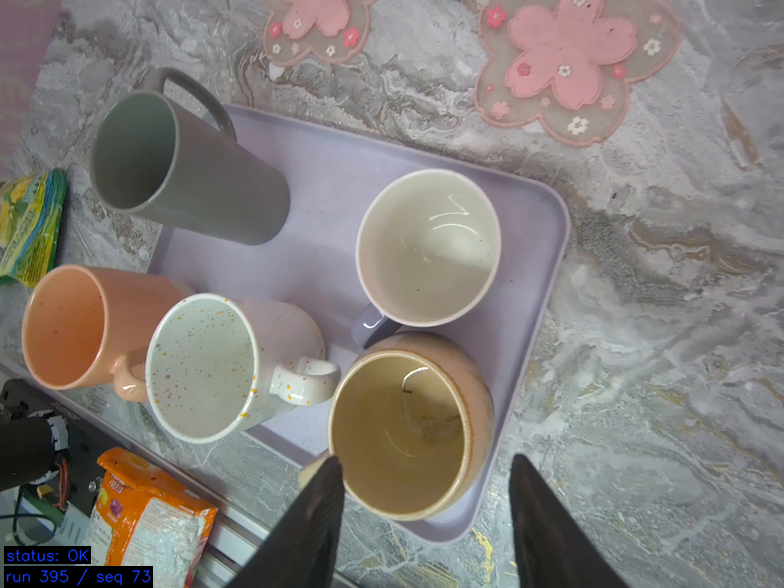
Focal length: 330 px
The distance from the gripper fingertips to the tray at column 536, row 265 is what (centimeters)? 19.5 cm.
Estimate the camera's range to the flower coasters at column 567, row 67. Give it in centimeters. 26.5 cm.
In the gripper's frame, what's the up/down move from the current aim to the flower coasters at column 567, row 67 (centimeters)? Up 11.6 cm.
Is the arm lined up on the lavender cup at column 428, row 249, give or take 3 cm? Yep.
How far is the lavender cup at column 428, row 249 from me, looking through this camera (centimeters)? 27.3 cm.
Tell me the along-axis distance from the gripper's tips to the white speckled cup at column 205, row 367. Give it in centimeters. 14.6 cm.
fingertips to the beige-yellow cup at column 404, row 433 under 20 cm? Yep.
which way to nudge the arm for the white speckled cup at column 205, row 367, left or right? Left.
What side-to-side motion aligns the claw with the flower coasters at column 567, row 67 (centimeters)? Right 11.9 cm.
